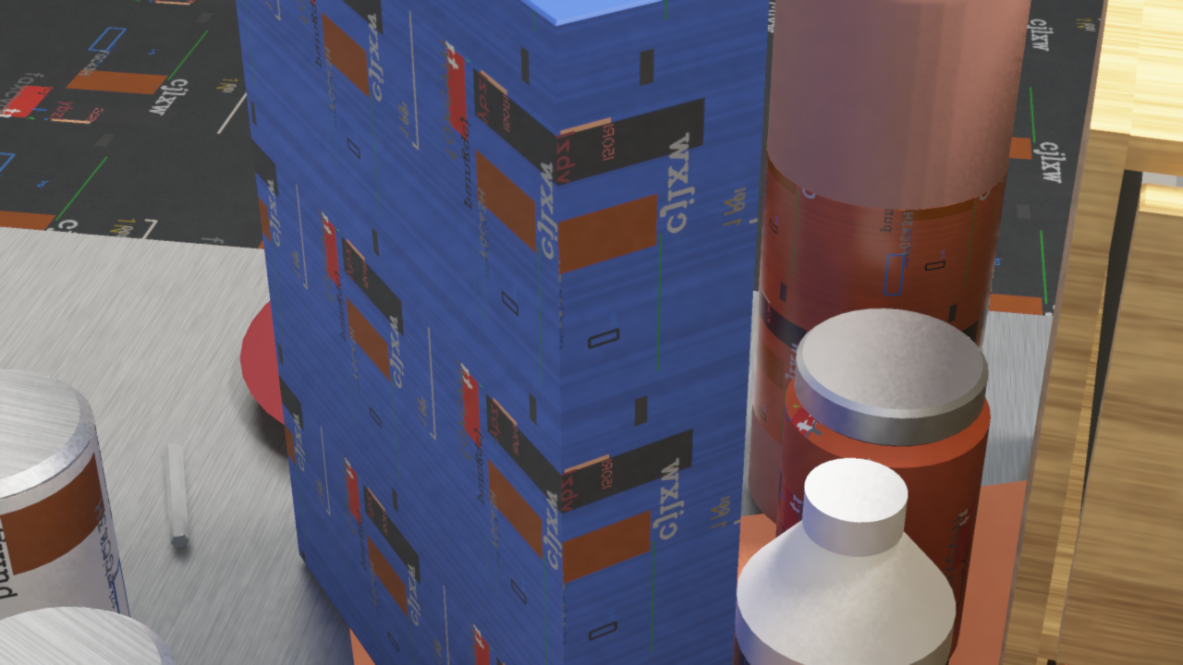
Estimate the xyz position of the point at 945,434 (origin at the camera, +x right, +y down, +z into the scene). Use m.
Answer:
(0.115, 0.033, 0.611)

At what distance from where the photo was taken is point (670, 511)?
50.7 cm

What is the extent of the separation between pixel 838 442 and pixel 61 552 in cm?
26.1

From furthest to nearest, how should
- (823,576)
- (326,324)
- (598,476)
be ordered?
(326,324) → (823,576) → (598,476)

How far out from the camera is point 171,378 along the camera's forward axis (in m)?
0.84

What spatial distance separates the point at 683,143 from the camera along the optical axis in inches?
17.53

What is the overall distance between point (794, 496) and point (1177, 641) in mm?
205

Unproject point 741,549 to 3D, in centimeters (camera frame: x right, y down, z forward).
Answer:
(5.9, 8.6, 73.8)

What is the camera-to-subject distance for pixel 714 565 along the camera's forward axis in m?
0.53

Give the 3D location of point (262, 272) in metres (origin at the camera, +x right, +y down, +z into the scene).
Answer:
(-0.161, -0.029, 0.915)

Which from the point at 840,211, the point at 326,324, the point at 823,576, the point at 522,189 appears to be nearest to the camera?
the point at 522,189

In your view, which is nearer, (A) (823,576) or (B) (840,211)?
(A) (823,576)

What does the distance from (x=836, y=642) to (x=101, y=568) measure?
0.26 m

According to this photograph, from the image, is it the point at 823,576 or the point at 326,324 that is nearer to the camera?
the point at 823,576

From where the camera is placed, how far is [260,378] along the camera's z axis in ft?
2.68

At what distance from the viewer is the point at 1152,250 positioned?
399 mm

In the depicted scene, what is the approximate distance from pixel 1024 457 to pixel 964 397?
193 millimetres

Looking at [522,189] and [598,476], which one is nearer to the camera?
[522,189]

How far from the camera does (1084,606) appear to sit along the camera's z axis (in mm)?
454

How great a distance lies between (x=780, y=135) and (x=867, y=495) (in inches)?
6.65

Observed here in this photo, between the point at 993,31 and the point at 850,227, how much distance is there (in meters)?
0.08

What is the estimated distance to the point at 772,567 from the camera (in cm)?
56.4

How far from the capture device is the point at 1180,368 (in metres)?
0.41
